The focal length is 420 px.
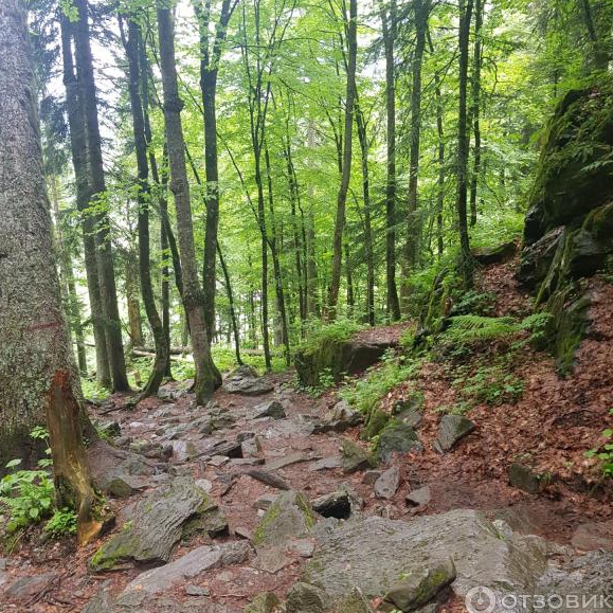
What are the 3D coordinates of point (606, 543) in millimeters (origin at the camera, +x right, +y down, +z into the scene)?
(2390, 1894, 3352)

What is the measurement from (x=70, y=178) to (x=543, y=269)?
2464cm

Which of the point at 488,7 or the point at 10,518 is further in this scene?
the point at 488,7

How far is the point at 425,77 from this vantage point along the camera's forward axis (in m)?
14.3

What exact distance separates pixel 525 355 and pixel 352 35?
10234mm

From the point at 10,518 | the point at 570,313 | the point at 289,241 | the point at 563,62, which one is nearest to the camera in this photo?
the point at 10,518

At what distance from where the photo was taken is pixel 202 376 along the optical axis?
11207 mm

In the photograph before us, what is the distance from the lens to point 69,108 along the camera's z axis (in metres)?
13.5

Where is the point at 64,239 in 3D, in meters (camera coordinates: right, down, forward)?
(-9.06, -2.49, 15.72)

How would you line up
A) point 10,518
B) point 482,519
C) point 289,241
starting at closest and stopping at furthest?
1. point 482,519
2. point 10,518
3. point 289,241

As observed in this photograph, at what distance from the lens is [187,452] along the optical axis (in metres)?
6.96

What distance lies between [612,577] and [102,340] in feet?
48.8

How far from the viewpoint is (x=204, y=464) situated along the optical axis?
6.40 meters

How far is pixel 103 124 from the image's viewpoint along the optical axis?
1543 centimetres

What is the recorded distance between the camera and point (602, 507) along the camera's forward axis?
3.75m

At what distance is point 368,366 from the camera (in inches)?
382

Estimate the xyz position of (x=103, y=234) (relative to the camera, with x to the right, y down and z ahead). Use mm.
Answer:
(-7083, -2502, 14660)

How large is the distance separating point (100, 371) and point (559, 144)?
14856 mm

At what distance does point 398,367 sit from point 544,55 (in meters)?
9.78

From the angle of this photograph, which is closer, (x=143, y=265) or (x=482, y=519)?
(x=482, y=519)

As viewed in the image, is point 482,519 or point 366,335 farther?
point 366,335

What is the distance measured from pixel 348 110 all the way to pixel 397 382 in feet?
26.3

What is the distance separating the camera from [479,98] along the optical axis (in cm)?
913
